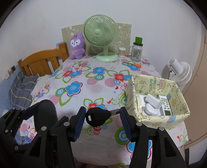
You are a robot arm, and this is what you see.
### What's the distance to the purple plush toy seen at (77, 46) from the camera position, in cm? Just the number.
52.7

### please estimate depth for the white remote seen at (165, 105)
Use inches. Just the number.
8.8

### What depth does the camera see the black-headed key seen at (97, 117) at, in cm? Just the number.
11.4

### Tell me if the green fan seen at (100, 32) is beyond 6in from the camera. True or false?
true

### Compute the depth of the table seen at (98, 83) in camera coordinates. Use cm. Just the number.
36.5

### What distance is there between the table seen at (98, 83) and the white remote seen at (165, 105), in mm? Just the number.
300

